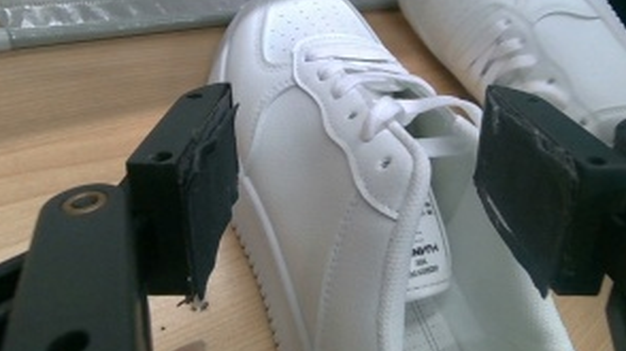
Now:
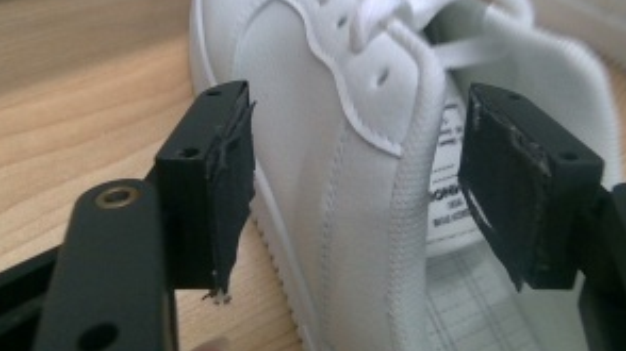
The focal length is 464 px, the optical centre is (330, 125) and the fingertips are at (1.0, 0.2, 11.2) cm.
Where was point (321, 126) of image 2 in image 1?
[334, 192]
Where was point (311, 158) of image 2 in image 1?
[323, 216]
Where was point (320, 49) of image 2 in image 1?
[334, 133]
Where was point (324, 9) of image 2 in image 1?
[338, 103]
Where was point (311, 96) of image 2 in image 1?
[325, 167]
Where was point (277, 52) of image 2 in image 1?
[295, 128]
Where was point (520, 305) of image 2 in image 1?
out of view
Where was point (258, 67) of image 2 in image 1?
[277, 138]
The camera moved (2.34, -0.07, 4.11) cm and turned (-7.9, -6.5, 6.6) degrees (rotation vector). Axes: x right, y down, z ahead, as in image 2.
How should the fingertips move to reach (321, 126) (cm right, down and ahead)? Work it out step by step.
In image 1: (334, 192)
Lens distortion: small
Corrected for the turn = (334, 192) rotated by (7.9, 6.5, -6.6) degrees = (391, 124)
Shift in x = 391 - 321 = 70 px
Pixels from centre = 391 - 330 = 61 px
Depth = (focal length * move right - pixels from centre * move ahead) / shift = (464 * 2.34 - 61 * 4.11) / 70 = (1085.76 - 250.71) / 70 = 835.05 / 70 = 11.9 cm
Right of the camera = (x - centre x) * depth / focal length = (321 - 330) * 11.9 / 464 = -0.2 cm
Down from the camera = (y - centre y) * depth / focal length = (126 - 125) * 11.9 / 464 = 0.0 cm
Offset = (right, down, depth) - fingertips = (-0.2, 0.0, 11.9) - (1.0, 0.2, 11.2) = (-1.2, -0.2, 0.7) cm
Between the fingers? maybe
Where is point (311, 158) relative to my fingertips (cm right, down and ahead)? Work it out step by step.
In image 1: (323, 216)
Lens distortion: small
Corrected for the turn = (323, 216) rotated by (7.9, 6.5, -6.6) degrees = (382, 148)
Shift in x = 382 - 311 = 71 px
Pixels from centre = 382 - 330 = 52 px
Depth = (focal length * move right - pixels from centre * move ahead) / shift = (464 * 2.34 - 52 * 4.11) / 71 = (1085.76 - 213.72) / 71 = 872.04 / 71 = 12.3 cm
Right of the camera = (x - centre x) * depth / focal length = (311 - 330) * 12.3 / 464 = -0.5 cm
Down from the camera = (y - centre y) * depth / focal length = (158 - 125) * 12.3 / 464 = 0.9 cm
Offset = (right, down, depth) - fingertips = (-0.5, 0.9, 12.3) - (1.0, 0.2, 11.2) = (-1.5, 0.7, 1.1) cm
Between the fingers? maybe
